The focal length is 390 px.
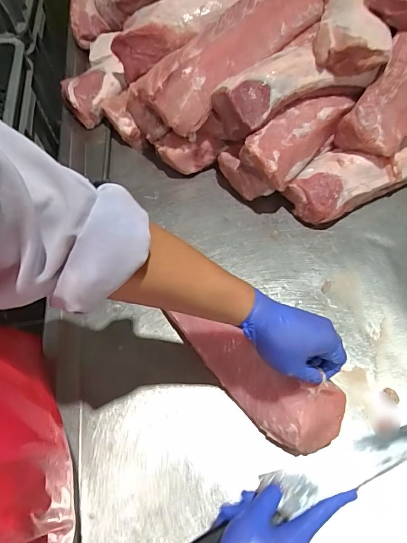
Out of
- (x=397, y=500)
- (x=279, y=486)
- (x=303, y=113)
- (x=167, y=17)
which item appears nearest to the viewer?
(x=279, y=486)

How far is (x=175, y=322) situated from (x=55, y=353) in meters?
0.181

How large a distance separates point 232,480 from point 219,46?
0.724 metres

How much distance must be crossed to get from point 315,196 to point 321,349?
1.087 ft

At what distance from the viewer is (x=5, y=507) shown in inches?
10.60

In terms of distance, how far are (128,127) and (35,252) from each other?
0.587 metres

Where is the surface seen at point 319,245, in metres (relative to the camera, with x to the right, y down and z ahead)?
(0.203, -0.045, 0.667)

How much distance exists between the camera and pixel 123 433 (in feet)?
1.669

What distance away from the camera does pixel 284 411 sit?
0.466 m

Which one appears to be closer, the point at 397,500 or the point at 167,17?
the point at 397,500

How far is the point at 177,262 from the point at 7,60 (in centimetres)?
67.7

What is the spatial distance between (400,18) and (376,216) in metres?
0.363

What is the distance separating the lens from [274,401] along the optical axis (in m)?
0.476

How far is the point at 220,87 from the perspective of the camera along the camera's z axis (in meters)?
0.688

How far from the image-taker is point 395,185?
710mm

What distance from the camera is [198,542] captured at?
1.194 ft

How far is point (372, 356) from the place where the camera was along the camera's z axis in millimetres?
544

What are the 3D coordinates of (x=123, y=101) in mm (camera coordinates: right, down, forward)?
(-166, -356, 839)

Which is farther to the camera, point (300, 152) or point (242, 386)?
point (300, 152)

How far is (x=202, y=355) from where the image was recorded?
20.80 inches

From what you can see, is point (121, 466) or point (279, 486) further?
point (121, 466)

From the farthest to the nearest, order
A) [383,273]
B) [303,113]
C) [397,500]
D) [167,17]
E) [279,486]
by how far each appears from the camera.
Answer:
[167,17]
[303,113]
[383,273]
[397,500]
[279,486]

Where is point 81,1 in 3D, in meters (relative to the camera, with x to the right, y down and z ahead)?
(-0.341, -0.757, 1.141)
